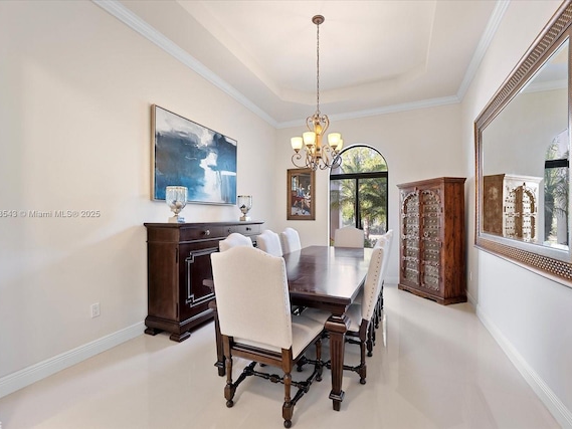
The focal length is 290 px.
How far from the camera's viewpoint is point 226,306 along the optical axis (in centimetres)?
169

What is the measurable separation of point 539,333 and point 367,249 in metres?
1.83

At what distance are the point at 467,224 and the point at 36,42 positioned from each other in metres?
4.80

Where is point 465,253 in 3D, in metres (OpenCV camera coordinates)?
(2.49, 0.54, 3.89)

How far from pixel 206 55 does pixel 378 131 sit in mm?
3056

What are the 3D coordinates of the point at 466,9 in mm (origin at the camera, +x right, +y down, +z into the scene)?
(1618, -1831, 2511)

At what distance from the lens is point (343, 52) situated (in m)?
3.54

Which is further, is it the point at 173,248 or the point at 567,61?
the point at 173,248

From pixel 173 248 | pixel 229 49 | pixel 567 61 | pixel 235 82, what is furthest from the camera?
pixel 235 82

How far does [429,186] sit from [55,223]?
165 inches

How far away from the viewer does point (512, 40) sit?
229cm

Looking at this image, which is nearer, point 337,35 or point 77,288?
point 77,288

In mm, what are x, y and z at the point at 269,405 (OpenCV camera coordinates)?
(-97, 1177, 1762)

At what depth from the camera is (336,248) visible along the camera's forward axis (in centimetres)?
367

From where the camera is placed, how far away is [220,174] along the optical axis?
3978 millimetres

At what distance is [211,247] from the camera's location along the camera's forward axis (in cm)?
312

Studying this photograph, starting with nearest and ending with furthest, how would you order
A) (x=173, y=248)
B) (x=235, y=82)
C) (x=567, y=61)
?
1. (x=567, y=61)
2. (x=173, y=248)
3. (x=235, y=82)

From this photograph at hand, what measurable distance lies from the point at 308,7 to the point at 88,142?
2337 mm

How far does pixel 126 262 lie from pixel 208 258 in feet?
2.52

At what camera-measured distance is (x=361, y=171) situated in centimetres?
528

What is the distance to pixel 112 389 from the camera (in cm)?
195

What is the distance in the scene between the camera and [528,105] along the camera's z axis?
6.40 feet

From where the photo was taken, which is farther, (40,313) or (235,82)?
(235,82)
